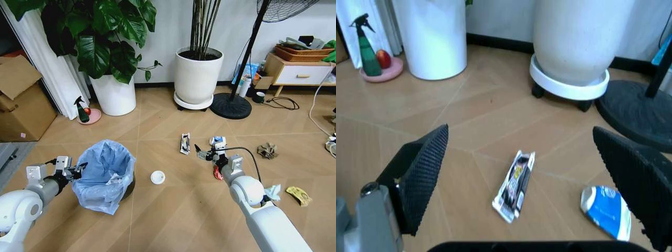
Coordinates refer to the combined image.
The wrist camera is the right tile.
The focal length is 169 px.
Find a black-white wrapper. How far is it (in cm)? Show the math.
Pixel: (515, 184)
Edge pixels: (503, 182), (527, 189)
Span in pixels = √((527 − 503)² + (189 − 182)²) = 25 px
Real span ≈ 7.4 cm
Distance = focal length × real span / span in pixels = 169 × 7.4 / 25 = 50.0 cm
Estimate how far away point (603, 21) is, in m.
0.606
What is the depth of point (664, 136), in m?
0.649
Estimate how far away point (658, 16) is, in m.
0.968
